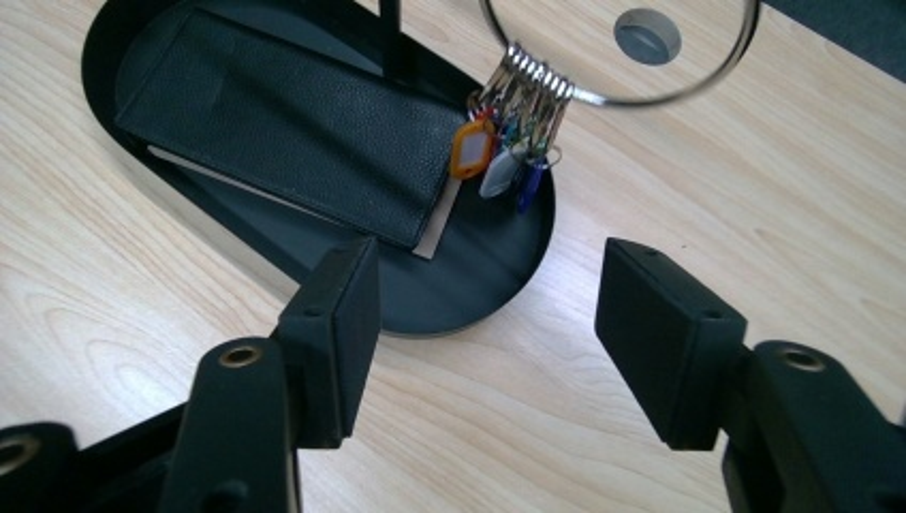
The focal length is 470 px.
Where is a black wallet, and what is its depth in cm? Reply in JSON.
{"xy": [313, 133], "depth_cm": 26.4}
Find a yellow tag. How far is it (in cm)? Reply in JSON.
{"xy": [473, 140], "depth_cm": 25.2}
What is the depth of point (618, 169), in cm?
30.0
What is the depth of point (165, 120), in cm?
26.2
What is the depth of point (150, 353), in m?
0.248
